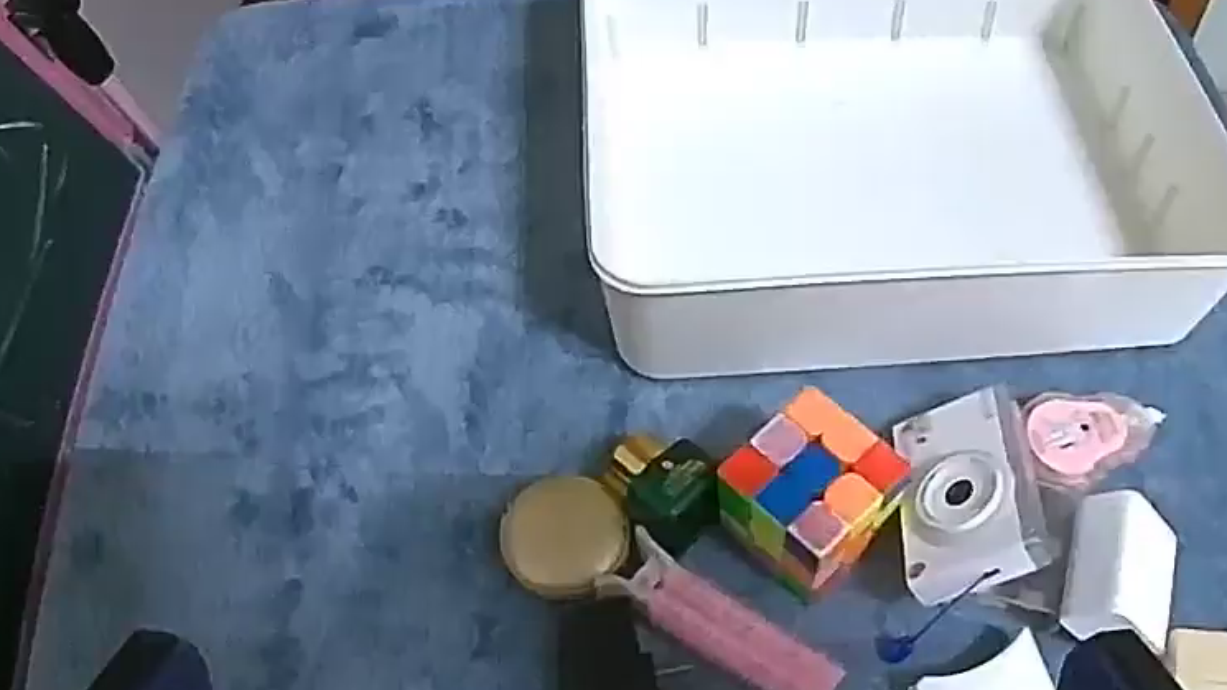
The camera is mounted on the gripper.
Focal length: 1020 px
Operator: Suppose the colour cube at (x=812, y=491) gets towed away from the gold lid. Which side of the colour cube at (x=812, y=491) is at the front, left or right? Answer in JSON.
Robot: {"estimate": "right"}
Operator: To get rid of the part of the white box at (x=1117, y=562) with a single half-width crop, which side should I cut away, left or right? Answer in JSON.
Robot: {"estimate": "right"}
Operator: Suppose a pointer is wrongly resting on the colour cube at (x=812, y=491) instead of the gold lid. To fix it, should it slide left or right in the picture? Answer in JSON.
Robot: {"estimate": "left"}
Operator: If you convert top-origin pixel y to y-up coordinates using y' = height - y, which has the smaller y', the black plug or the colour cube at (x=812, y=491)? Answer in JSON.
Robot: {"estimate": "the black plug"}
